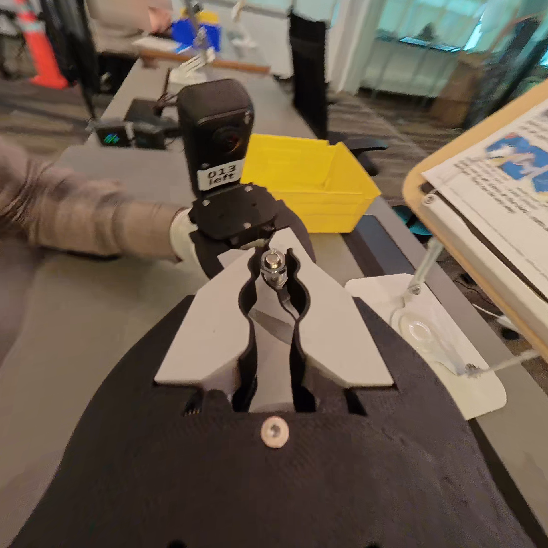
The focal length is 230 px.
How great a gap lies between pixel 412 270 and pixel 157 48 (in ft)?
5.950

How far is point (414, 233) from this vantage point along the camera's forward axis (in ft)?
5.582

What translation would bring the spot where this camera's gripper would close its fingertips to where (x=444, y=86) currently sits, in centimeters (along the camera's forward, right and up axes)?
(406.4, 312.2, 342.2)

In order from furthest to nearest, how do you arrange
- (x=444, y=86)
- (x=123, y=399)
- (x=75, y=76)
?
(x=444, y=86) → (x=75, y=76) → (x=123, y=399)

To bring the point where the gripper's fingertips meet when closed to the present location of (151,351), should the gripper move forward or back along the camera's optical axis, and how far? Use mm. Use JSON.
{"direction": "back", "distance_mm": 81}

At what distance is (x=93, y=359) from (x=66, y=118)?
9.609ft

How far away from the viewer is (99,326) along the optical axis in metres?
0.292

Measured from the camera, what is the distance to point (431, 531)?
0.124 ft

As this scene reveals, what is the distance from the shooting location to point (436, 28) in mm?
3954

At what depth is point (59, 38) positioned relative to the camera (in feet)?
4.106

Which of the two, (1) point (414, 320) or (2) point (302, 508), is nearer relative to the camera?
(2) point (302, 508)

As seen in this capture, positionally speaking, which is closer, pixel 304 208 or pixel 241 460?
pixel 241 460

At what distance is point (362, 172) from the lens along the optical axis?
1.489ft

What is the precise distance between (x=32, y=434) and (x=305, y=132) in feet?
3.606

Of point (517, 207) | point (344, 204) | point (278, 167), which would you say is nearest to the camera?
point (517, 207)

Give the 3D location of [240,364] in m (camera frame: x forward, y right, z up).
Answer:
(0.069, -0.010, -0.027)

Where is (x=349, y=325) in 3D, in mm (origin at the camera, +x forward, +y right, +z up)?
(82, 27, -18)

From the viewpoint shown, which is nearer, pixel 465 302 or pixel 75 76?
pixel 465 302

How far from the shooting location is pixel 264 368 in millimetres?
292

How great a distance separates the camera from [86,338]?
0.924ft

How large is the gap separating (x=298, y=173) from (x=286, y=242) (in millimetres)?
441

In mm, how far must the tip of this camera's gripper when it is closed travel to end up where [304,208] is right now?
281

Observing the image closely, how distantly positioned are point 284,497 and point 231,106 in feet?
0.536

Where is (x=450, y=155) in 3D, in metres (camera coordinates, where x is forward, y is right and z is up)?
(0.289, 0.222, 0.148)

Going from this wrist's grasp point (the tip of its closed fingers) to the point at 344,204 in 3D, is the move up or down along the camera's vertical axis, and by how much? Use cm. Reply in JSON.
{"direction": "up", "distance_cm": 11.0}

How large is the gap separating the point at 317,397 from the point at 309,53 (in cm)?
131.2

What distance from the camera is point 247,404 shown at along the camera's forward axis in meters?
0.264
